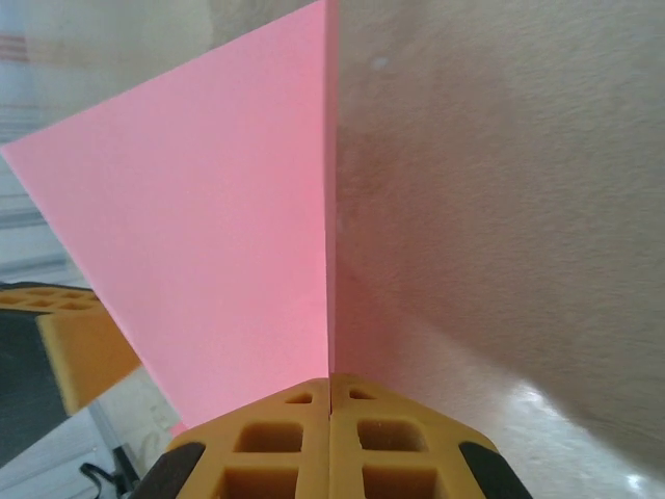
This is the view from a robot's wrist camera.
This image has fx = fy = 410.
Of the two, the surface at (16, 305) and the surface at (216, 317), which is closest to the camera? -> surface at (216, 317)
What's the z-distance of the surface at (576, 78) from the camera? Measure in inches. A rough figure will do. Just the number. -> 3
How far is the surface at (148, 388) from where the picture was taken? Measure in inches. A rough figure will do. Just the number. -> 14
Guess how far the surface at (441, 79) is from the lens. Measure in inches. A rough figure will do. Just the number. -> 4
Tell me how far into the scene the surface at (173, 34) sits, measured from the camera. Measure in inches. A rough figure will do. Just the number. -> 8
How far back from the lens is the surface at (624, 317)? Measure in inches. A rough figure will do. Just the number. -> 3
